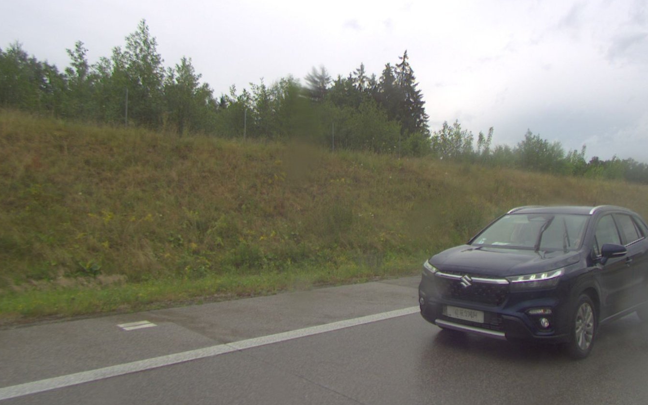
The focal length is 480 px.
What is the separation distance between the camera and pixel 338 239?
1590cm

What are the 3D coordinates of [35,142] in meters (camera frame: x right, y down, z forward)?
(-8.34, -1.68, 13.95)

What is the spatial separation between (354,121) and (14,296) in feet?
62.5

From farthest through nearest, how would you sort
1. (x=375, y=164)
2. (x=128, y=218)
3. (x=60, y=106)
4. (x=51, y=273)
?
(x=375, y=164) > (x=60, y=106) > (x=128, y=218) > (x=51, y=273)

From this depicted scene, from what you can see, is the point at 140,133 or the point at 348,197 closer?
the point at 140,133

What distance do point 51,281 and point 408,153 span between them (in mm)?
23285

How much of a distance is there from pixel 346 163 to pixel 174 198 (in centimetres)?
979

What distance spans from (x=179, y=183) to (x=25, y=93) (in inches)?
305

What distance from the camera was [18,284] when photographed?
8520 millimetres

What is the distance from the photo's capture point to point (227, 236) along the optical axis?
1377 cm

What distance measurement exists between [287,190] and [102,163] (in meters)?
6.27

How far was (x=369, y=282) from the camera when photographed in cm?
990

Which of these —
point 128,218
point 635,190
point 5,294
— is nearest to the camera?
point 5,294

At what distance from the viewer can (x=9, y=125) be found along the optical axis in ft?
45.9

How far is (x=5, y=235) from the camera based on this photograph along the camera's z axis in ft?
33.9

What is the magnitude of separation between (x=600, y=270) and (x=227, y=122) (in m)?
20.6

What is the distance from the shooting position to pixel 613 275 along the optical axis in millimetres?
5504

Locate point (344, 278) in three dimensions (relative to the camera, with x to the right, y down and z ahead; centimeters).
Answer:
(46, 163, 1072)

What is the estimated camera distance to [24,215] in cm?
1114

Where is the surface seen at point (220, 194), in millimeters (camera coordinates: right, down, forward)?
(-3338, -267, 15606)

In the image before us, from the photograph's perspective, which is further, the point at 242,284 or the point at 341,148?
the point at 341,148

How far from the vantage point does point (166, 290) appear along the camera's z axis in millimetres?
9299

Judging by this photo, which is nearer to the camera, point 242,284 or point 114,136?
point 242,284
